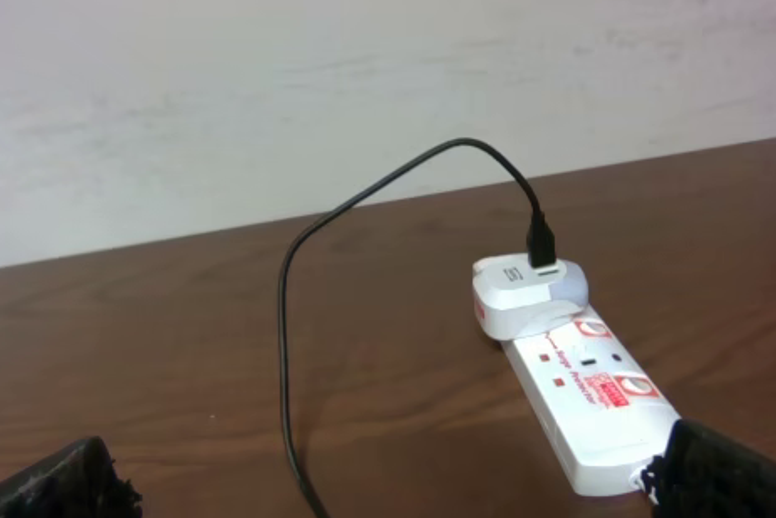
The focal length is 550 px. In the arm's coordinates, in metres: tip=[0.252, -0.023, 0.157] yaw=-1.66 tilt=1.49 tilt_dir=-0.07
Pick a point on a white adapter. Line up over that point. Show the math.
White adapter: at (527, 299)
Where the gripper would land: below the picture
Error right in the picture ~ 0.075 m
Error up in the picture ~ 0.219 m
Picture right, in the arm's axes = (cos(yaw), sin(yaw)) = (cos(-1.66), sin(-1.66)) = (-0.089, -0.996)
Picture up, in the arm's axes = (-sin(yaw), cos(yaw)) = (0.996, -0.089)
Move = error right * picture right + error up * picture up = 0.075 * (-0.089, -0.996) + 0.219 * (0.996, -0.089) = (0.211, -0.094) m
New position = tip + move = (0.252, -0.023) + (0.211, -0.094) = (0.463, -0.117) m
Length of the move = sqrt(0.211**2 + (-0.094)**2) = 0.231 m
Lined up before the move (within 0.02 m)? 0.231 >= 0.02, so no
